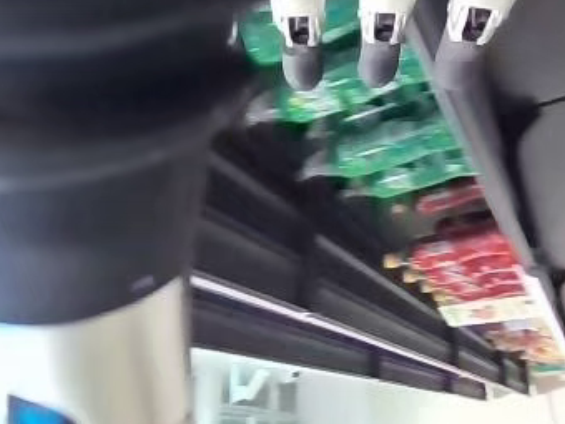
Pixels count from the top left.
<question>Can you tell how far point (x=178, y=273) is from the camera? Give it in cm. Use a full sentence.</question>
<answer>In camera coordinates, point (x=178, y=273) has a depth of 8.5 centimetres.</answer>
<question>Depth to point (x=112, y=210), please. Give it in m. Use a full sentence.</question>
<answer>Along the camera's viewing axis, point (x=112, y=210) is 0.069 metres out.</answer>
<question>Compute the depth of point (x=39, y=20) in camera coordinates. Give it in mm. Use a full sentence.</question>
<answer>The z-distance from the camera to point (x=39, y=20) is 49 millimetres.</answer>
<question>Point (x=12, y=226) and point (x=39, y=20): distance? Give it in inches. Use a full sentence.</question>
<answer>In the real scene, point (x=12, y=226) and point (x=39, y=20) are separated by 1.1 inches, point to point.</answer>
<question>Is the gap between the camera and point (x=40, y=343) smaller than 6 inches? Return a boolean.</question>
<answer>True</answer>
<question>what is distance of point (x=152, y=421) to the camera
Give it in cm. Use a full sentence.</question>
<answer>The estimated depth of point (x=152, y=421) from the camera is 9.2 centimetres.</answer>
